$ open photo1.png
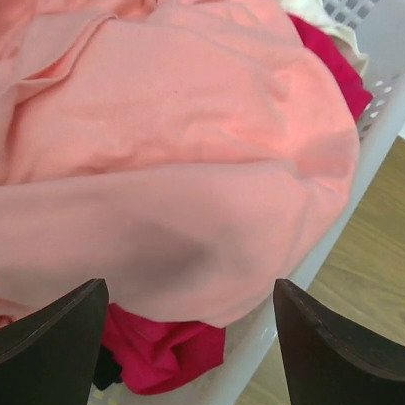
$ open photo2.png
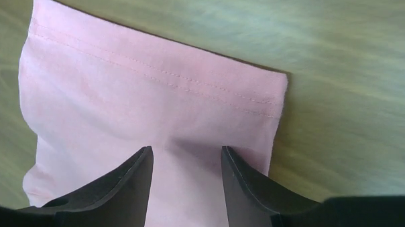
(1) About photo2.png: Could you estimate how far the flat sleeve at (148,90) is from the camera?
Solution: 0.161 metres.
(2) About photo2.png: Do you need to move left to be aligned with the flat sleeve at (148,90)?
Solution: Yes.
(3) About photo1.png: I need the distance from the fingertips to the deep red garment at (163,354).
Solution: 0.106 metres.
